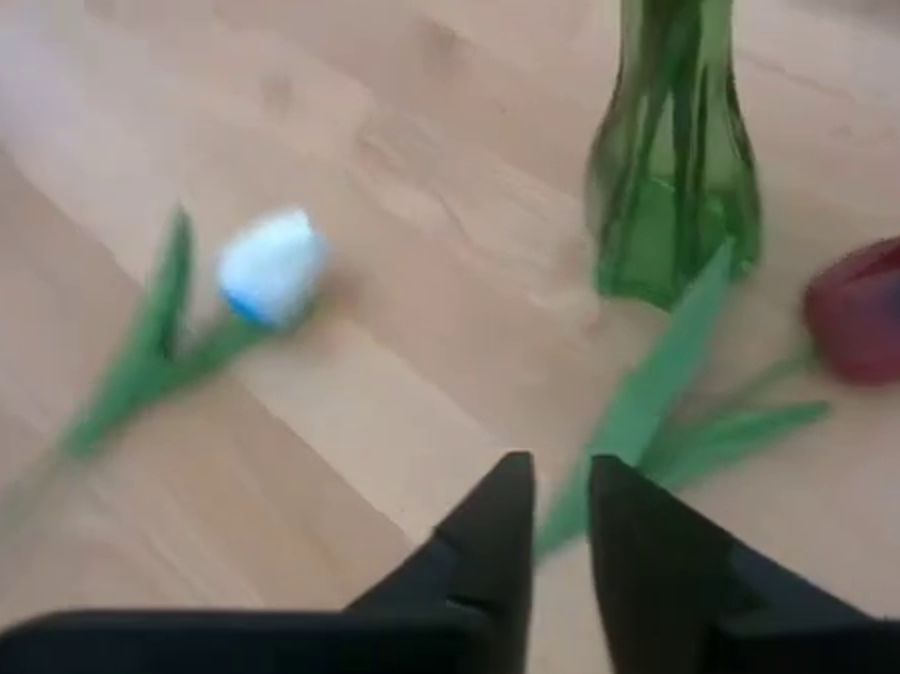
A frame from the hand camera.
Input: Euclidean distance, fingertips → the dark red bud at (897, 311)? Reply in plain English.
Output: 5.3 in from the fingertips.
